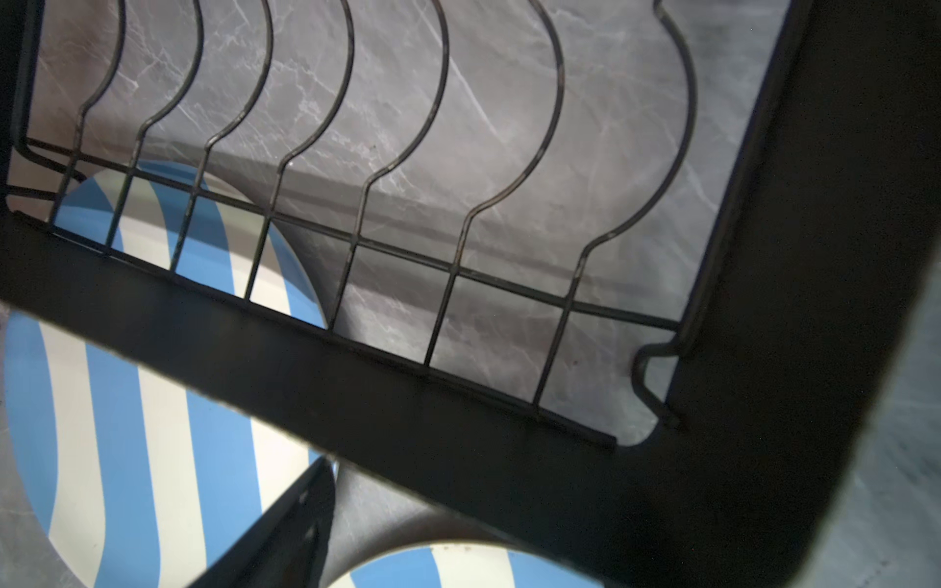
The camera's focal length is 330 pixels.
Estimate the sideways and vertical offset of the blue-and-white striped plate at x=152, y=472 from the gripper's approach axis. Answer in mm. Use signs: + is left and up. (+162, -70)
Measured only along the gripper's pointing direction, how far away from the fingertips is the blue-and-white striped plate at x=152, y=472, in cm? 5.0
